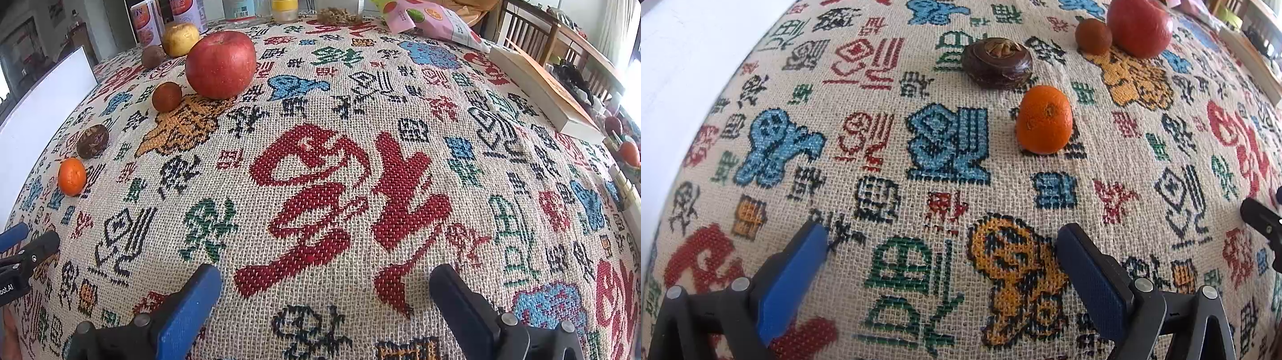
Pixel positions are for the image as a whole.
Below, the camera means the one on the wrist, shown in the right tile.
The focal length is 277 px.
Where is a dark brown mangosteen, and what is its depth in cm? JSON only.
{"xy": [998, 62], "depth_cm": 14.7}
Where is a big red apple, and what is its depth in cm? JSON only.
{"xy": [1140, 23], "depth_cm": 16.4}
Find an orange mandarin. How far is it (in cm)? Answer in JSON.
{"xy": [1044, 118], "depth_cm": 11.6}
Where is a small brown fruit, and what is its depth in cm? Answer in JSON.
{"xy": [1092, 36], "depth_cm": 17.7}
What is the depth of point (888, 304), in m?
0.093
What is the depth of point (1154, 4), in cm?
16.4
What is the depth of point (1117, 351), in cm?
4.1
